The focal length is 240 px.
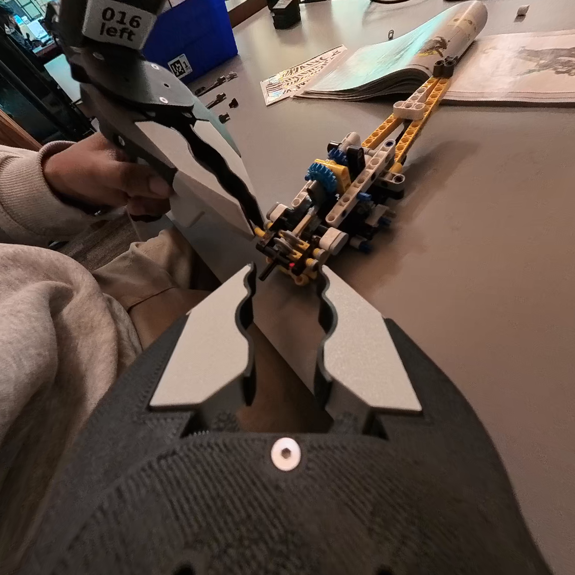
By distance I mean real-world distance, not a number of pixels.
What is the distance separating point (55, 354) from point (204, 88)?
1.804ft

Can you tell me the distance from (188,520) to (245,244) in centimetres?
20.0

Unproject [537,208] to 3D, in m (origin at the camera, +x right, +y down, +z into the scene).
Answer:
(0.165, -0.052, 0.160)

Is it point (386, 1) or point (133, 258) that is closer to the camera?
point (133, 258)

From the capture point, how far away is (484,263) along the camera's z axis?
0.152 meters

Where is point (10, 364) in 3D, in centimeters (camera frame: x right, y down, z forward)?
(-13.1, 3.6, 11.4)

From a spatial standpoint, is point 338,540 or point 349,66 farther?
point 349,66

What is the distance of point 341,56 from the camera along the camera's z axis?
368 millimetres

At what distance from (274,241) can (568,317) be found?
0.166 meters

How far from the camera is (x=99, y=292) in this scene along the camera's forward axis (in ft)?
0.658

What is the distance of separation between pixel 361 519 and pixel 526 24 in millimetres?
479

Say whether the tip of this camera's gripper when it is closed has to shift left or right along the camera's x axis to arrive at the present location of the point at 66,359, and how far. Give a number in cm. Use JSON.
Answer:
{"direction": "left", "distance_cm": 13.9}

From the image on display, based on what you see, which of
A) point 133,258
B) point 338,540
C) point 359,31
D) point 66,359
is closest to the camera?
point 338,540

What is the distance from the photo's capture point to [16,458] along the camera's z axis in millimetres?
116

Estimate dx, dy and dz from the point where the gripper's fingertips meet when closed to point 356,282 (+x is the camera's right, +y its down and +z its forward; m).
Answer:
(0.049, 0.011, 0.018)

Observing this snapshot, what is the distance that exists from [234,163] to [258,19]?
76.7 cm

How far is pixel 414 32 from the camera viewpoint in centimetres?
30.1

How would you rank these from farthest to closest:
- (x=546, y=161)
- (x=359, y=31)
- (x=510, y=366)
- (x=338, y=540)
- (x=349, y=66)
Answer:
(x=359, y=31)
(x=349, y=66)
(x=546, y=161)
(x=510, y=366)
(x=338, y=540)

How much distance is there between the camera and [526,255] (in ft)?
0.481

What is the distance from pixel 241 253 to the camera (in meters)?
0.219

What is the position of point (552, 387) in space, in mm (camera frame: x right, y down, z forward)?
(125, 47, 113)

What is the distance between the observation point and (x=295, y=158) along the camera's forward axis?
27.0cm

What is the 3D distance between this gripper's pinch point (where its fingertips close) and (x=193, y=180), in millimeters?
85

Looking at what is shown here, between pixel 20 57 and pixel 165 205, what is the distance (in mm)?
1711

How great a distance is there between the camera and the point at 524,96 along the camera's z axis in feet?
0.692

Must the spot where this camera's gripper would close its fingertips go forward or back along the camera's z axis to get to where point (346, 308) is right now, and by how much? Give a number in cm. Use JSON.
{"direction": "back", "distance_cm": 5.6}

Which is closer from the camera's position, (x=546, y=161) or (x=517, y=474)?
(x=517, y=474)
